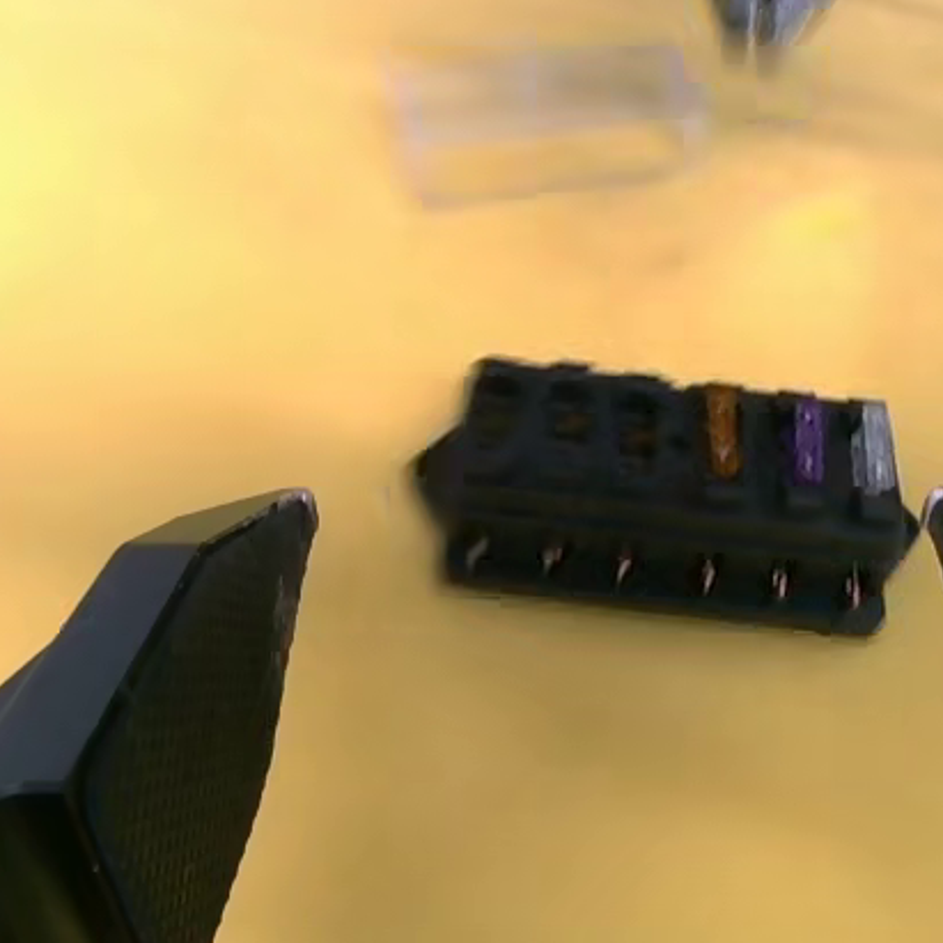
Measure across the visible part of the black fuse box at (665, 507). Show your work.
Actual size ≈ 4.3 cm
Opposite edges: (653, 606), (680, 389)
Apparent size = √((680 - 653)² + (606 - 389)²) = 219 px
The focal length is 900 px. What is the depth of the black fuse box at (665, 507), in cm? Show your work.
Depth = focal length × actual size / apparent size = 900 × 4.3 / 219 = 17.7 cm
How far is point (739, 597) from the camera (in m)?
0.17
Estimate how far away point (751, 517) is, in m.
0.16
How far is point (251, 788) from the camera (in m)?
0.08
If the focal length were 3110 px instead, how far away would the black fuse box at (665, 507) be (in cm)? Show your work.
Depth = focal length × actual size / apparent size = 3110 × 4.3 / 219 = 61.1 cm
